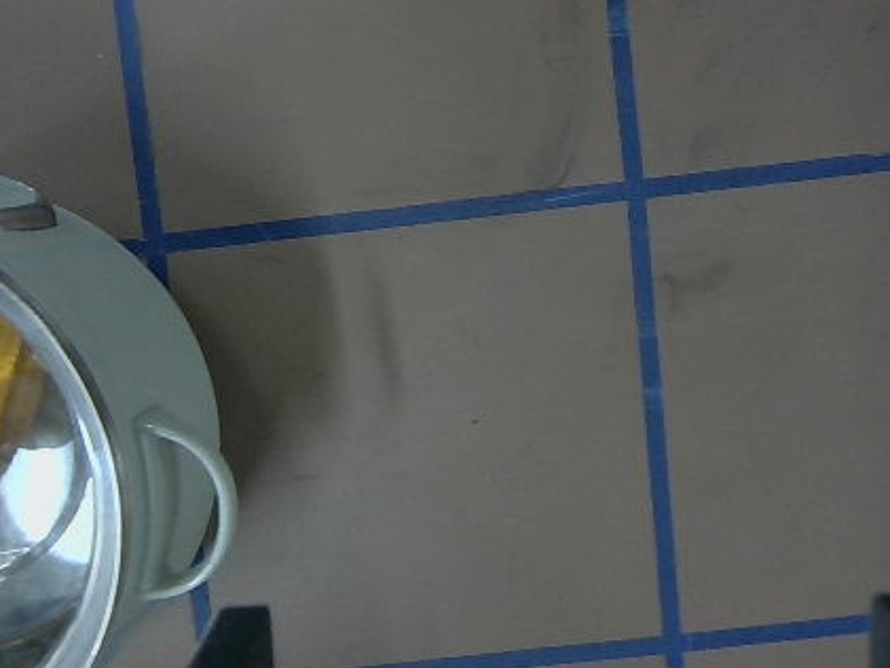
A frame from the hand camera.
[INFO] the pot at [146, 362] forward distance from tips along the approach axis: 25.3 centimeters
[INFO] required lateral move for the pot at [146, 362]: left
